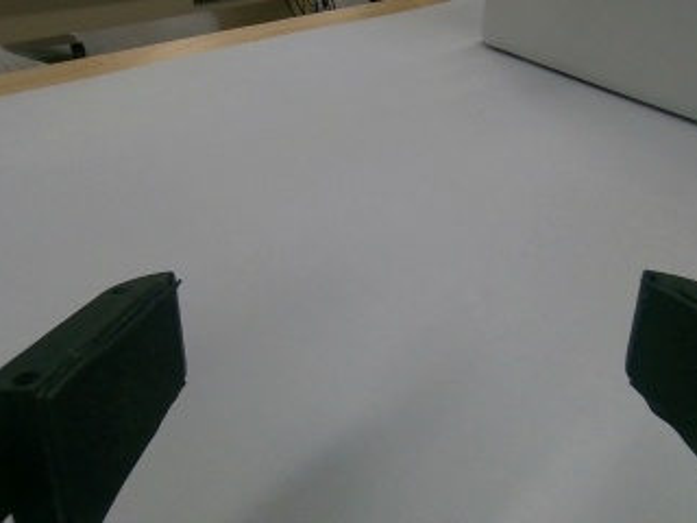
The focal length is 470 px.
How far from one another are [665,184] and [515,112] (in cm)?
10.8

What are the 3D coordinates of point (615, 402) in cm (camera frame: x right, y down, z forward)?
(9.4, 4.9, 16.4)

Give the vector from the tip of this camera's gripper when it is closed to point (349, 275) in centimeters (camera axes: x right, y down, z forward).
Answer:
(-1.1, -0.1, 9.1)

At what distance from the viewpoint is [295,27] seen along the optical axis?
49.2 centimetres

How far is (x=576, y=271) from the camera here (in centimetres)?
21.3

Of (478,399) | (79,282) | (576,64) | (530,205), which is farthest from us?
(576,64)

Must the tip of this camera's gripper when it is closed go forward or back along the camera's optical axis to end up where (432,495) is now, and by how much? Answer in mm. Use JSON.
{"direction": "forward", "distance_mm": 25}

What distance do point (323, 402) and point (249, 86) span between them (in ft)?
0.85

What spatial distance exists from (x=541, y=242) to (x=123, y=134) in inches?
9.57

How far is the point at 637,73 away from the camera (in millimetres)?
340

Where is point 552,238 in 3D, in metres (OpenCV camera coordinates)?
(0.100, -0.011, 0.230)

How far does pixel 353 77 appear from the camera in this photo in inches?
14.17

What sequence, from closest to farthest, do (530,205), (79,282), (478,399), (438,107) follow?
(478,399)
(79,282)
(530,205)
(438,107)

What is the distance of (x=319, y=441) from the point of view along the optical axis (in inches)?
5.86

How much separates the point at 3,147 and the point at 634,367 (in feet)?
1.03

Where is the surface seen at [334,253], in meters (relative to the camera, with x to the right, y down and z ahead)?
(-0.006, -0.003, 0.214)

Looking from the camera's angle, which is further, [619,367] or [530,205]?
[530,205]

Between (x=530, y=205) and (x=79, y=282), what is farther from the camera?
(x=530, y=205)

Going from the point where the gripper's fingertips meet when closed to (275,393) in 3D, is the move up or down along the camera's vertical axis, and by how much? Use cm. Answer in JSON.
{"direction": "down", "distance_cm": 3.7}

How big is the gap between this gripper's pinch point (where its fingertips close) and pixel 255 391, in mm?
73

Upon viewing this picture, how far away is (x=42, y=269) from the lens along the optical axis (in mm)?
198

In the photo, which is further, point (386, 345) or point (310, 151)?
point (310, 151)

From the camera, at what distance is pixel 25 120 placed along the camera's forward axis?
0.941 ft

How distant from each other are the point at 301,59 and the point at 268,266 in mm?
241

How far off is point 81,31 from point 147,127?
3.885ft

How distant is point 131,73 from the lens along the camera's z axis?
0.35 meters

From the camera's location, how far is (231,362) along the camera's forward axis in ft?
0.56
